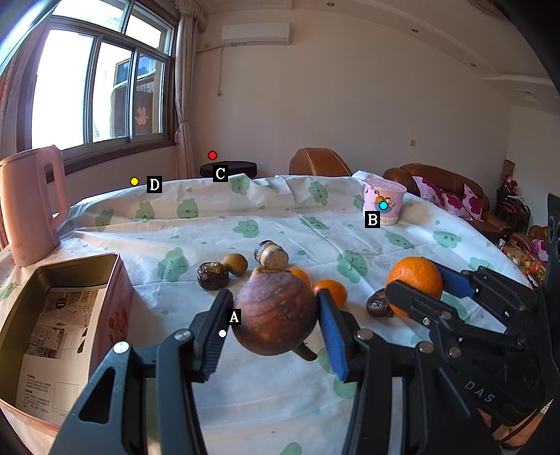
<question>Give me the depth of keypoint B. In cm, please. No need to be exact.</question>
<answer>40 cm</answer>
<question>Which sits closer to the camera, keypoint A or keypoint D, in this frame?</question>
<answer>keypoint A</answer>
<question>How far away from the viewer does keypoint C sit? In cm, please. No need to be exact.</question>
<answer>237 cm</answer>
